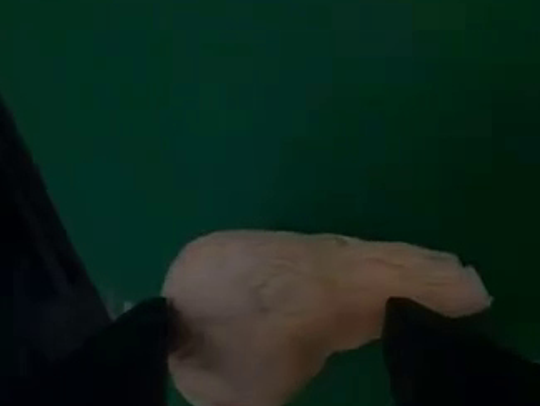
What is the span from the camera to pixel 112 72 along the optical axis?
139 millimetres

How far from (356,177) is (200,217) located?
0.041 metres

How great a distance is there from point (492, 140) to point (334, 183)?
32 millimetres

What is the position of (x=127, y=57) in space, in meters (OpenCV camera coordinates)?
(-0.037, -0.037, 0.136)

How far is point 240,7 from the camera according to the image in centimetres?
12.1

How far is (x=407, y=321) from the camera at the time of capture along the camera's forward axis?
3.72 inches

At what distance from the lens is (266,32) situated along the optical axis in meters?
0.120

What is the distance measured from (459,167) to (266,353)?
5.3 centimetres

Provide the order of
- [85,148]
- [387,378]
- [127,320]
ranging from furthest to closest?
1. [85,148]
2. [387,378]
3. [127,320]

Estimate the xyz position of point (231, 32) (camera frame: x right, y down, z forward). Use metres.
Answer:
(-0.009, -0.038, 0.123)

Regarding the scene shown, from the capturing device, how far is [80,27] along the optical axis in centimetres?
14.1

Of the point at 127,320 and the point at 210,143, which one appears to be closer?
the point at 127,320

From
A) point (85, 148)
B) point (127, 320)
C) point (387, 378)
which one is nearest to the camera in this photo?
point (127, 320)

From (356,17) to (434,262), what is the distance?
5.2 centimetres

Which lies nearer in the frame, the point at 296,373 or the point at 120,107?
the point at 296,373

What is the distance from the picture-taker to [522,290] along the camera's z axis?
0.364 feet

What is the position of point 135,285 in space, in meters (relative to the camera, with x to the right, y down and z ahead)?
(-0.038, 0.023, 0.148)

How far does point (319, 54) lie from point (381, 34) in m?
0.013

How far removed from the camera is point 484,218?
111 millimetres

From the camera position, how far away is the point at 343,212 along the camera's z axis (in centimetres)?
12.0

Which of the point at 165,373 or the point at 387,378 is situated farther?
the point at 387,378

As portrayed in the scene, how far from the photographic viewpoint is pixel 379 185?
116 millimetres

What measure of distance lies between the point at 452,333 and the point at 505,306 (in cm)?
3.2
